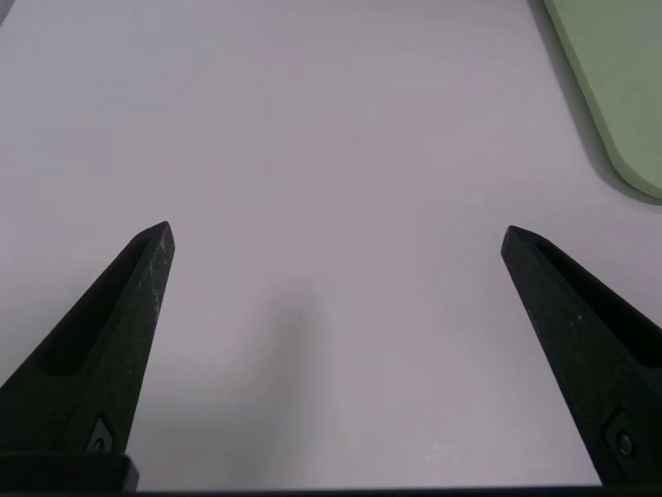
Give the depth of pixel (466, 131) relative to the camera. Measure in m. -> 0.299 meters
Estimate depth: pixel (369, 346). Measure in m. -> 0.221 meters
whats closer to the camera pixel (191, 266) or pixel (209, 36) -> pixel (191, 266)
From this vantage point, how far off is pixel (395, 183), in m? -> 0.273 meters
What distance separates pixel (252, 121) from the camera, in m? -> 0.289 meters
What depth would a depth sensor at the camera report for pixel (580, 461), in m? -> 0.203 meters
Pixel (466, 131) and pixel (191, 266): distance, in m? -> 0.197 meters
